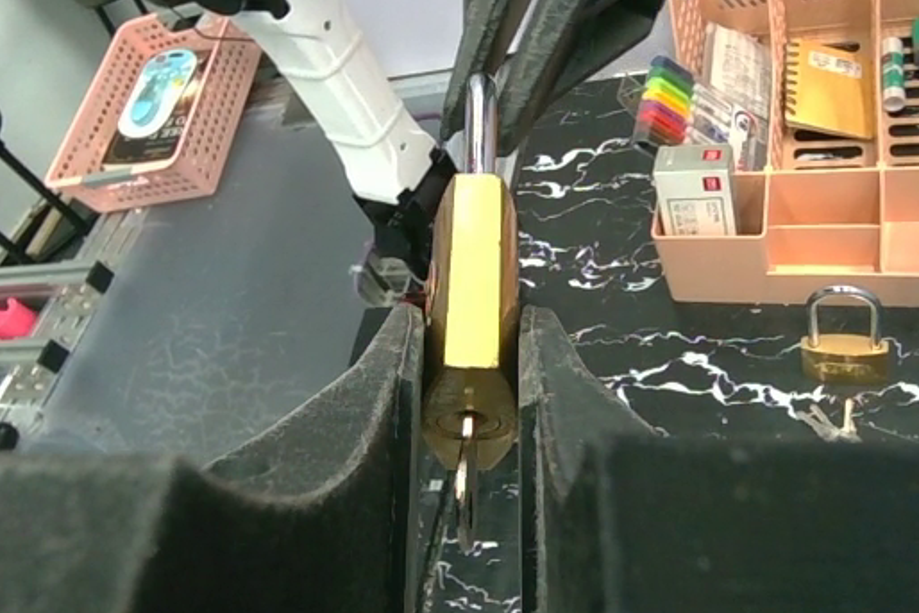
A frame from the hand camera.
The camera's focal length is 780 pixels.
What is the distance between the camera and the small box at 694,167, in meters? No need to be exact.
~0.57 m.
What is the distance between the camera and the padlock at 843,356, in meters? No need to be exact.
~0.54 m.
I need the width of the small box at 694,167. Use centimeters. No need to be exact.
~5 cm.
